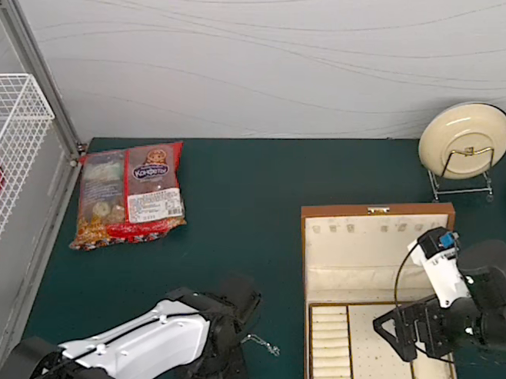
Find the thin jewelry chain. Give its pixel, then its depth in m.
(276, 351), 0.930 m
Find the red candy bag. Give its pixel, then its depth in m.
(129, 194), 1.081 m
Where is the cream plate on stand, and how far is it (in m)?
(462, 141), 1.030 m
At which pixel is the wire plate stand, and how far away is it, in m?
(486, 191), 1.121 m
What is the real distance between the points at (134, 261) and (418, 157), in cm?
57.5
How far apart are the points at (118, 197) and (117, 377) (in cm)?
64.9
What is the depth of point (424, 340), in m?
0.665
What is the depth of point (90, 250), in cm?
104.6
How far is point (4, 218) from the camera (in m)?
0.692
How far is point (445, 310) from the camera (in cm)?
67.0
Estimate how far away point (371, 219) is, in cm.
84.8
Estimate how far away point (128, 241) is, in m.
1.058
